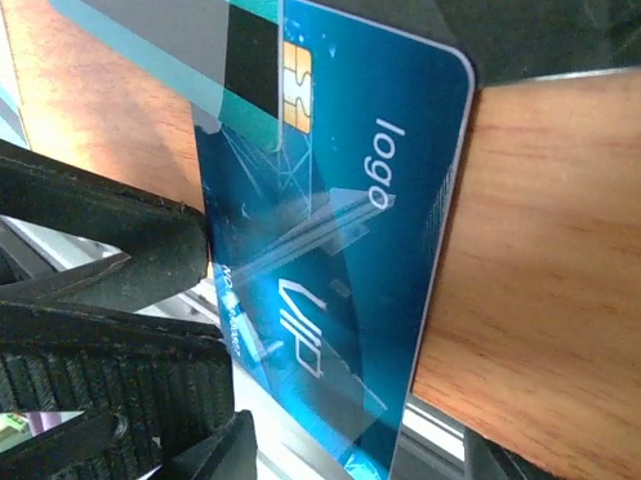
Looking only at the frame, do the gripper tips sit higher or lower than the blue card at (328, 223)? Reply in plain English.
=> In the frame, the gripper tips appear lower than the blue card at (328, 223).
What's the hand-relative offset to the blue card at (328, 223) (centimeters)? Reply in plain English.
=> Expressed in the hand's own frame, the displacement to the blue card at (328, 223) is 0.5 cm left, 4.4 cm up and 0.2 cm back.
